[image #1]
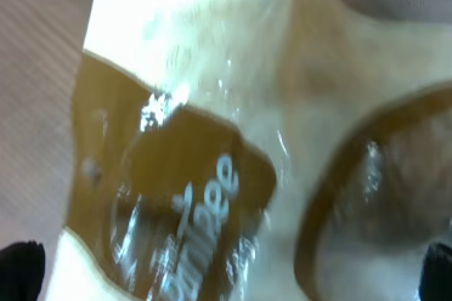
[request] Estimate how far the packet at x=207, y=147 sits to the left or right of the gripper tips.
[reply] Left 0.7 cm.
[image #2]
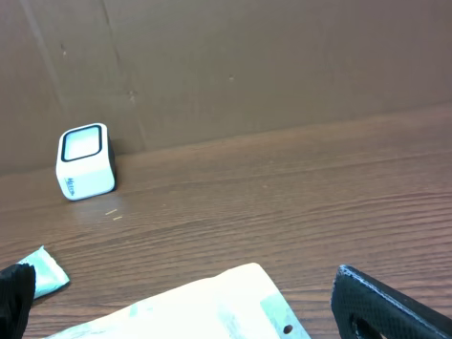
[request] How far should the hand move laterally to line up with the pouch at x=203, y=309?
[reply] Right 1.9 cm.
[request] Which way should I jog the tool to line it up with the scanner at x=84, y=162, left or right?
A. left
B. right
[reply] A
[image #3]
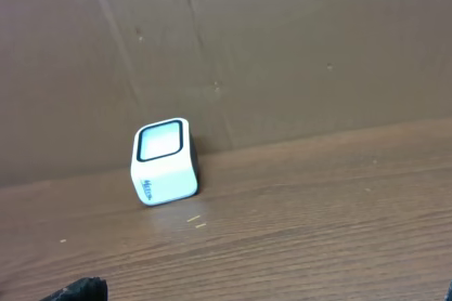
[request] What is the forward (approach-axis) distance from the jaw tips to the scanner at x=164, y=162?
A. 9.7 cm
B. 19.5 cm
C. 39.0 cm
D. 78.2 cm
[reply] C
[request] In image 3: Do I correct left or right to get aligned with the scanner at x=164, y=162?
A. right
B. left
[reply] B
